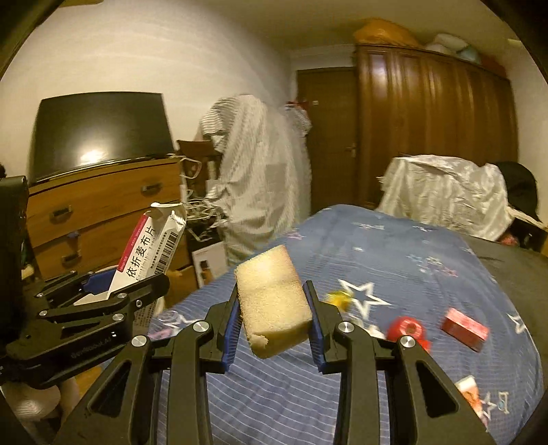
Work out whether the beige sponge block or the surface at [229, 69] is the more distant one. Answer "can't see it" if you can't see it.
the surface at [229, 69]
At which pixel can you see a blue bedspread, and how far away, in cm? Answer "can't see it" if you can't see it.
[394, 260], 64.2 cm
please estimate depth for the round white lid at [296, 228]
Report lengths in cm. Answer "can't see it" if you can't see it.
can't see it
